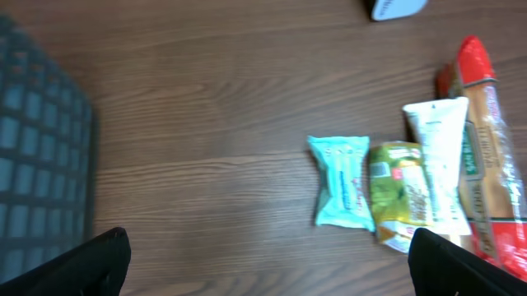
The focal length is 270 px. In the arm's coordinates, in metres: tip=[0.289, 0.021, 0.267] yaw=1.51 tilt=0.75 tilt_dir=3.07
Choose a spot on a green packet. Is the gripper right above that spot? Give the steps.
Green packet: pixel (399, 193)
Spot straight below the gripper: (261, 233)
Error right in the image ≈ 0.180 m
Error up in the image ≈ 0.051 m
Image right, in the arm's axes = (cos(yaw), sin(yaw)) = (cos(1.51), sin(1.51)) = (0.061, 0.998)
Image up, in the arm's axes = (-sin(yaw), cos(yaw)) = (-0.998, 0.061)
Move = error right × image right + error up × image up = 0.180 × (0.061, 0.998) + 0.051 × (-0.998, 0.061) = (-0.040, 0.183) m
Target = tip + move = (0.289, 0.021) + (-0.040, 0.183) = (0.249, 0.204) m
Distance to move = √((-0.040)² + 0.183²) = 0.187 m
Lined up (within 0.02 m)? 0.187 ≥ 0.02, so no
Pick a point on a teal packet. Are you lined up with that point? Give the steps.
Teal packet: pixel (339, 151)
Spot straight below the gripper: (261, 233)
Error right in the image ≈ 0.104 m
Error up in the image ≈ 0.106 m
Image right, in the arm's axes = (cos(yaw), sin(yaw)) = (cos(1.51), sin(1.51)) = (0.061, 0.998)
Image up, in the arm's axes = (-sin(yaw), cos(yaw)) = (-0.998, 0.061)
Move = error right × image right + error up × image up = 0.104 × (0.061, 0.998) + 0.106 × (-0.998, 0.061) = (-0.099, 0.110) m
Target = tip + move = (0.289, 0.021) + (-0.099, 0.110) = (0.190, 0.131) m
Distance to move = √((-0.099)² + 0.110²) = 0.148 m
Lined up (within 0.02 m)? 0.148 ≥ 0.02, so no
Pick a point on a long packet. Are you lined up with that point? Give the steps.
Long packet: pixel (491, 185)
Spot straight below the gripper: (261, 233)
Error right in the image ≈ 0.287 m
Error up in the image ≈ 0.060 m
Image right, in the arm's axes = (cos(yaw), sin(yaw)) = (cos(1.51), sin(1.51)) = (0.061, 0.998)
Image up, in the arm's axes = (-sin(yaw), cos(yaw)) = (-0.998, 0.061)
Move = error right × image right + error up × image up = 0.287 × (0.061, 0.998) + 0.060 × (-0.998, 0.061) = (-0.042, 0.290) m
Target = tip + move = (0.289, 0.021) + (-0.042, 0.290) = (0.247, 0.311) m
Distance to move = √((-0.042)² + 0.290²) = 0.293 m
Lined up (within 0.02 m)? 0.293 ≥ 0.02, so no
